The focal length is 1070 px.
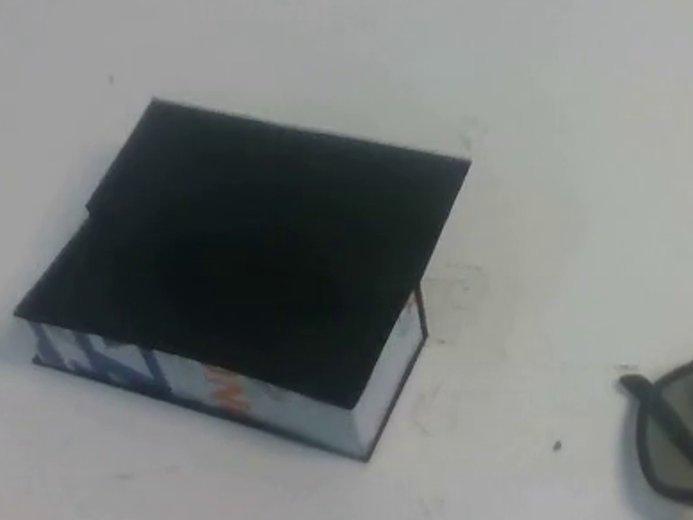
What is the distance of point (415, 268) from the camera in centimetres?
43.6

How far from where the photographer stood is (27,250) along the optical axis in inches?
21.23

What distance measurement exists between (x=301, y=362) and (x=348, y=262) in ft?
0.160

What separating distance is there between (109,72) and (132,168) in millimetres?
138

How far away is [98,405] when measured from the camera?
18.59 inches

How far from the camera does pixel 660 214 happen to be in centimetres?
49.0

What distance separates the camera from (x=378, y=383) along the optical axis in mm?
424

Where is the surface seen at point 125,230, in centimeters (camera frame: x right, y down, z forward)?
(-9.7, -1.3, 47.9)

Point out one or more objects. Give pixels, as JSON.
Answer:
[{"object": "glasses", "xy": [684, 435]}]

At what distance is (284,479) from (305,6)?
12.14 inches

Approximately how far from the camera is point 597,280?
472 mm

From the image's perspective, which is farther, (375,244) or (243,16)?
(243,16)

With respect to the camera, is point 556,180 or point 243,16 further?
point 243,16

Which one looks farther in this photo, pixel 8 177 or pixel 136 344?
pixel 8 177

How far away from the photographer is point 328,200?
466 millimetres

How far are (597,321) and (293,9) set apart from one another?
0.281m

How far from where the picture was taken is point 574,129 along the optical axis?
1.751 ft

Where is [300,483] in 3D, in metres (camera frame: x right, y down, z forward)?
(-0.018, 0.090, 0.432)
